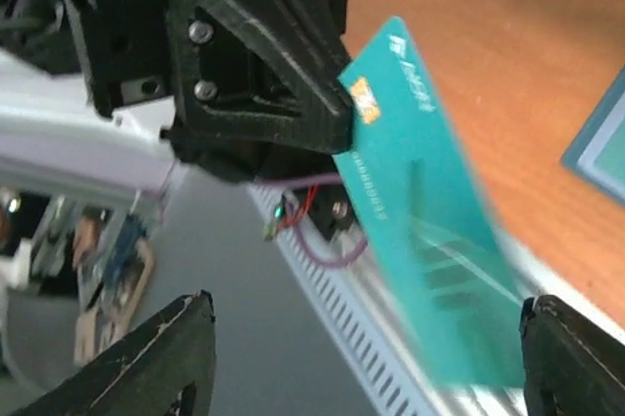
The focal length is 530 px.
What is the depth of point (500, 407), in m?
0.323
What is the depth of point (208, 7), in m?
0.155
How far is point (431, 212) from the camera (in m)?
0.121
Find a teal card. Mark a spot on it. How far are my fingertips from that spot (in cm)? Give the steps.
Where the fingertips would meet: at (367, 322), depth: about 9.5 cm
Teal card: at (416, 198), depth: about 12.5 cm
Ahead = object depth - fingertip depth = 12.5 - 9.5 = 3.0 cm
Right of the fingertips: about 1.2 cm
Down from the fingertips: about -1.9 cm
Distance = sqrt(ahead^2 + right^2 + down^2) = sqrt(3.0^2 + 1.2^2 + (-1.9)^2) = 3.7 cm
